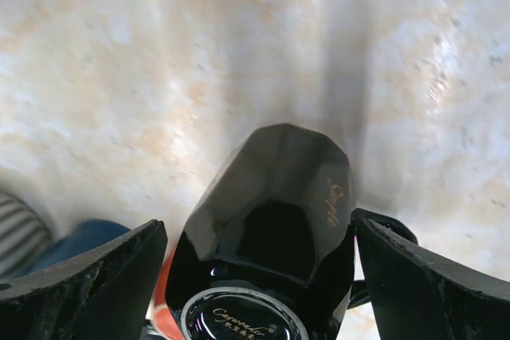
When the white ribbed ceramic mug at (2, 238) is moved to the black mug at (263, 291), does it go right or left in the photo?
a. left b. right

b. right

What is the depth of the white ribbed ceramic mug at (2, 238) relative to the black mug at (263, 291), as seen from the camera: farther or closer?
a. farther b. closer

a. farther

